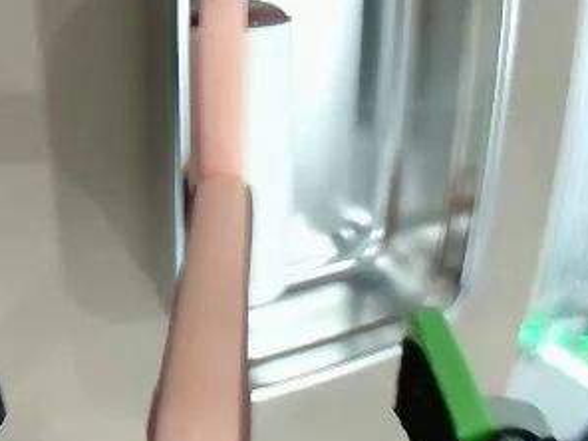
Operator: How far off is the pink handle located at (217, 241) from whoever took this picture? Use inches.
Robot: about 7 in
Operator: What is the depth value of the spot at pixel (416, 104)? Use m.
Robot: about 0.30 m
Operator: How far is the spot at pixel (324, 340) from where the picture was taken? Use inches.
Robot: about 11 in
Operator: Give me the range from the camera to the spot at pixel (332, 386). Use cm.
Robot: about 37 cm
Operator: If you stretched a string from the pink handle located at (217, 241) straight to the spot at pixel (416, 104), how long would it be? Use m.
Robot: about 0.15 m
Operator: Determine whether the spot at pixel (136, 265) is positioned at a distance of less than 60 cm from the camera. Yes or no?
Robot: yes
